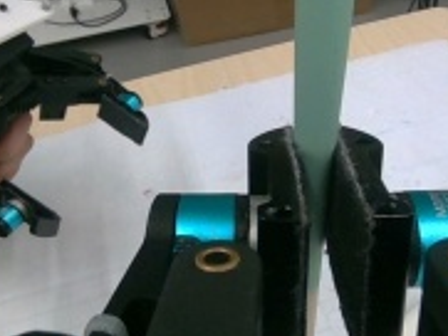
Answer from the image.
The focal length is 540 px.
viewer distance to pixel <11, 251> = 0.443 m.
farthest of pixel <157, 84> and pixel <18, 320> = Pixel <157, 84>.
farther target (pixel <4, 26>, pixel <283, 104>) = Pixel <283, 104>.
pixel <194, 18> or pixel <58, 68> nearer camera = Pixel <58, 68>.
